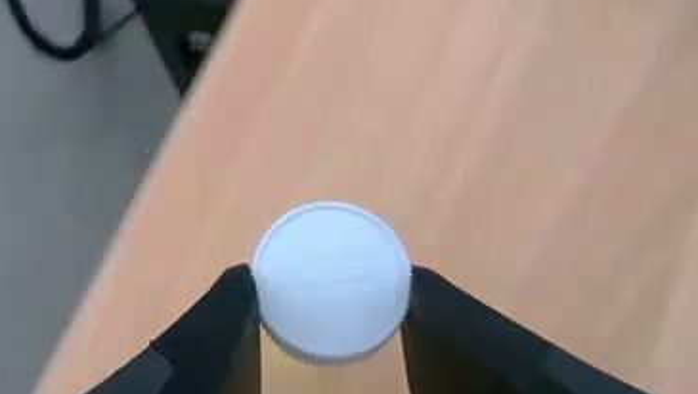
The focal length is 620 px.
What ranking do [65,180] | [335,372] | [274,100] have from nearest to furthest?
[335,372] < [274,100] < [65,180]

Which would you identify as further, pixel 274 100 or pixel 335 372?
pixel 274 100

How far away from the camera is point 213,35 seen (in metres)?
0.728

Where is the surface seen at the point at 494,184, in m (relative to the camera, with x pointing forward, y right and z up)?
(0.174, 0.039, 0.003)

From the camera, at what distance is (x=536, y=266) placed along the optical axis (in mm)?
168

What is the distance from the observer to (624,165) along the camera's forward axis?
17.7 centimetres

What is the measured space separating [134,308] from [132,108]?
3.676ft

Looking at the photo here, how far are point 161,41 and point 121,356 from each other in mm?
690

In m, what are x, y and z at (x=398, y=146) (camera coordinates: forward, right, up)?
(0.177, 0.013, 0.014)

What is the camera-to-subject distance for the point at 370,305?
99mm

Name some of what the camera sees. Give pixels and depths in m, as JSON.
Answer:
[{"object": "white-capped bottle", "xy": [327, 282], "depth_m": 0.099}, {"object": "shelf board", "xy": [578, 134], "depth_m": 0.179}]

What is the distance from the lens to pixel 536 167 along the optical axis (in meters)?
0.176

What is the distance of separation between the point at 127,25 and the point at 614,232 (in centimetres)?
124.6

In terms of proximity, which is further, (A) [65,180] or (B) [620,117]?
(A) [65,180]

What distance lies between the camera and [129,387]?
6.4cm

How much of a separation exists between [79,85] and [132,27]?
0.163 m

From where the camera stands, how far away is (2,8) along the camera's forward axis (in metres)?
1.234

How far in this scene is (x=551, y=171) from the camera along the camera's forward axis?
0.577 ft
